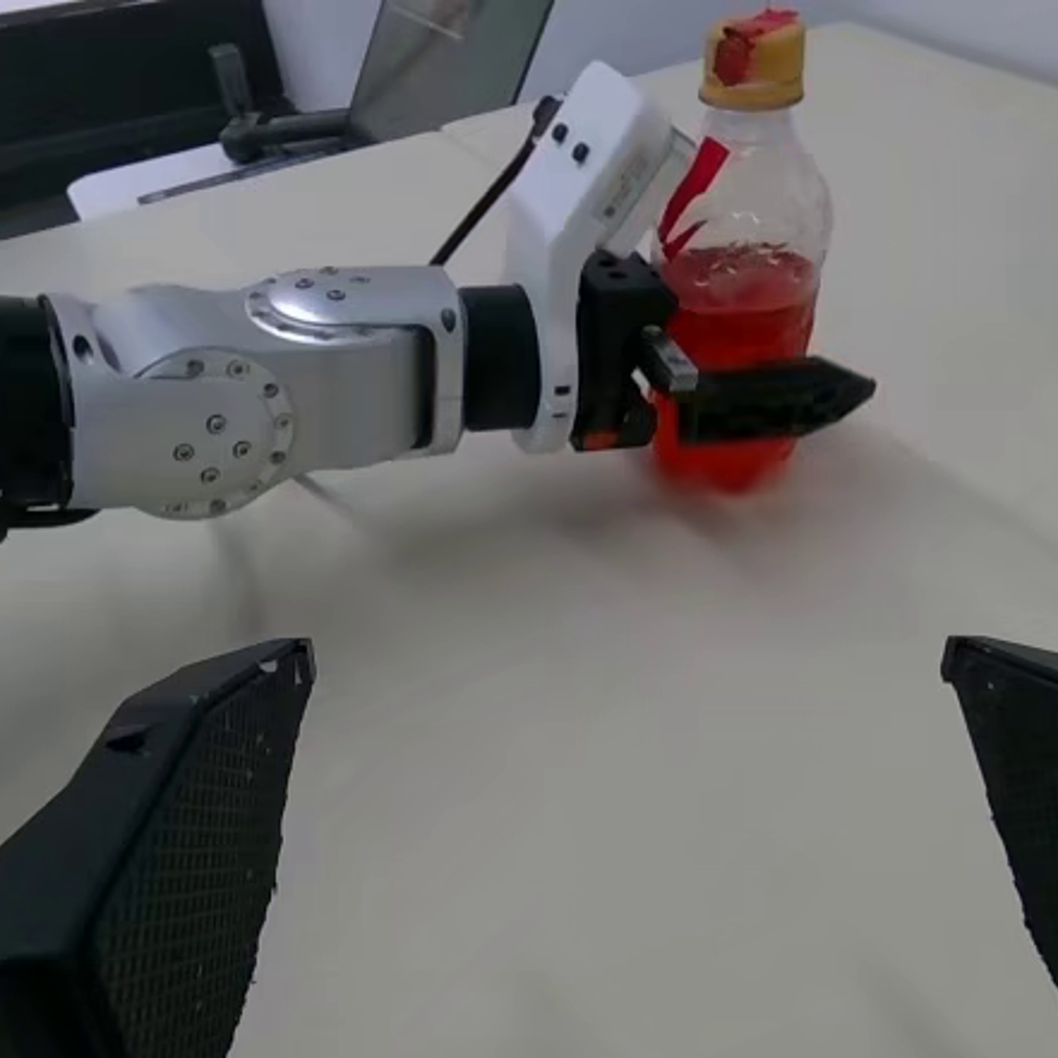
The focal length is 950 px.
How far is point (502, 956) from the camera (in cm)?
23.6
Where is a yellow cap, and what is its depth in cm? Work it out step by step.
Location: (754, 53)
Opposite edges: (706, 59), (802, 59)
Span in pixels = 802 - 706 = 96 px
Physical span ≈ 2.8 cm
Distance = focal length * physical span / span in pixels = 950 * 2.8 / 96 = 27.7 cm
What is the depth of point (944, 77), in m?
0.70
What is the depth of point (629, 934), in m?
0.24
